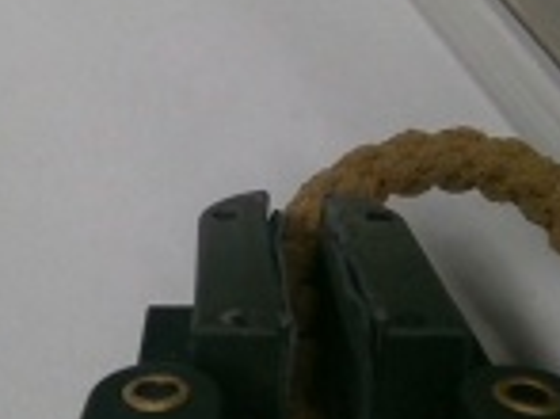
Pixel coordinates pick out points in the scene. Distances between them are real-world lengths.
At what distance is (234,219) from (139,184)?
5.3 cm

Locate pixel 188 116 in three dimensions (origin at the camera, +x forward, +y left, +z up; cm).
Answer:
(14.9, 1.7, 1.7)

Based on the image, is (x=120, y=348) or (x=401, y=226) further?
(x=120, y=348)

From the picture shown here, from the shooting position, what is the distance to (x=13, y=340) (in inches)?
5.39

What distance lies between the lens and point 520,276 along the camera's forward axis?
0.441 feet

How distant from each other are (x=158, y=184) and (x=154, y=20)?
3.4cm

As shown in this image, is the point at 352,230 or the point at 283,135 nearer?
the point at 352,230

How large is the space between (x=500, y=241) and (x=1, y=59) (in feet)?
0.321

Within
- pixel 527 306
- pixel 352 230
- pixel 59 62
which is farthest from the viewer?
pixel 59 62

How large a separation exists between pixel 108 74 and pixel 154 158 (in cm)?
2.0

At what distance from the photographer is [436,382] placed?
0.072 meters

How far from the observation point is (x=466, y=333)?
0.073m

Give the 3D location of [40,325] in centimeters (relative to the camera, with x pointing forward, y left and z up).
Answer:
(13.7, 4.1, -2.0)

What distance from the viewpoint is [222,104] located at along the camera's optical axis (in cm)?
15.0

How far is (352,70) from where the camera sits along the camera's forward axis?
0.492 feet

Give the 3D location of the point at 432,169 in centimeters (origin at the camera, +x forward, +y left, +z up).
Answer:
(9.6, -1.7, 0.5)

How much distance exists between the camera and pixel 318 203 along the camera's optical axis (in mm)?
95

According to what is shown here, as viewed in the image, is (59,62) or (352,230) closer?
(352,230)

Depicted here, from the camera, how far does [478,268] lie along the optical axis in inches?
5.33

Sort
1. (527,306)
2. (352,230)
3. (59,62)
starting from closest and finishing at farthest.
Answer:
(352,230) < (527,306) < (59,62)

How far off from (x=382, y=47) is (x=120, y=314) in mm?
66

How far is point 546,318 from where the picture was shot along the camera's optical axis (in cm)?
13.2

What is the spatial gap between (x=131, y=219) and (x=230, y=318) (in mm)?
71
